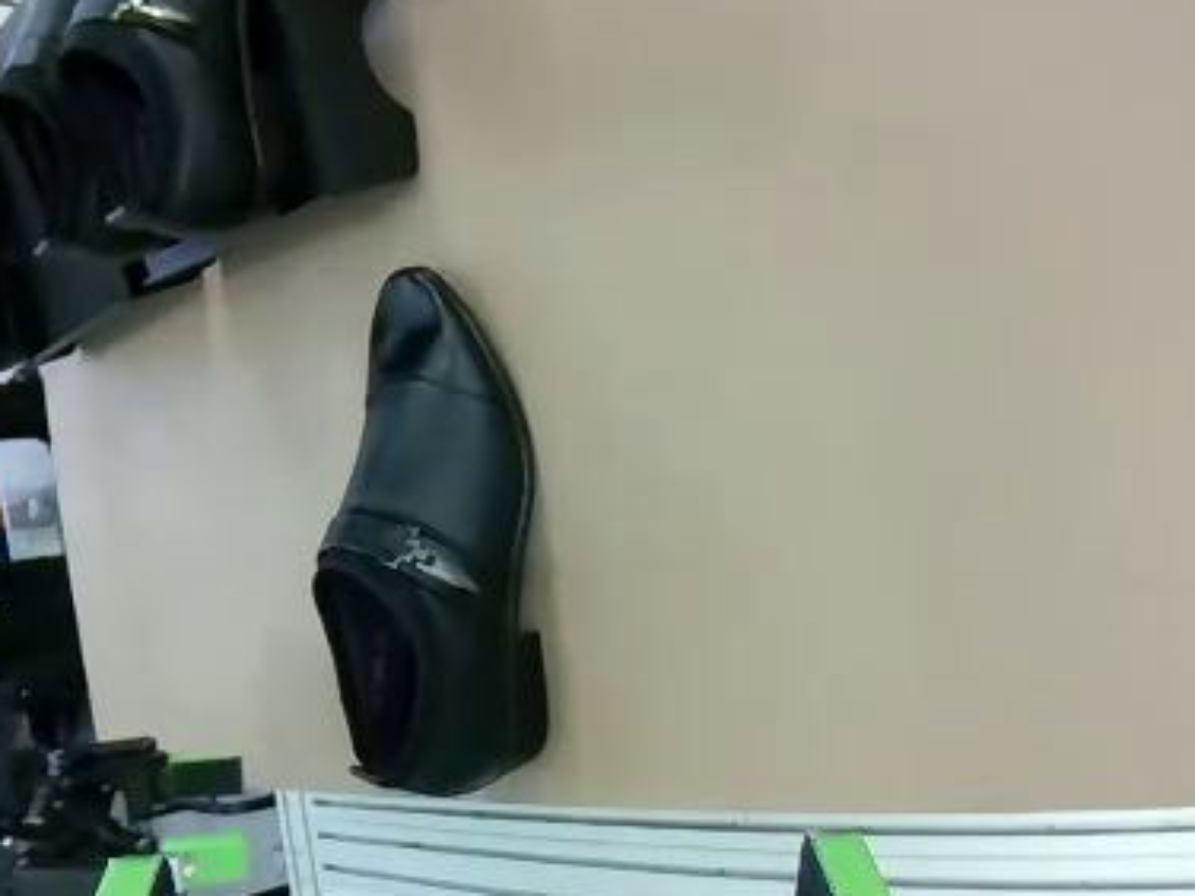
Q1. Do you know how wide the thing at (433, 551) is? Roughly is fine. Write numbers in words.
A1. ten centimetres

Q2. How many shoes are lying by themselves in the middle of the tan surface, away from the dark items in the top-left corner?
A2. One shoe is lying there by itself.

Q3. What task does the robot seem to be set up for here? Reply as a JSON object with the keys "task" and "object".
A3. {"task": "picking up or arranging footwear", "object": "black shoe"}

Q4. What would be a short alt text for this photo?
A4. Black buckled dress shoe on a tan tabletop

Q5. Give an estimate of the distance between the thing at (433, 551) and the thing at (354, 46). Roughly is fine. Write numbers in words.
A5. twenty-nine centimetres

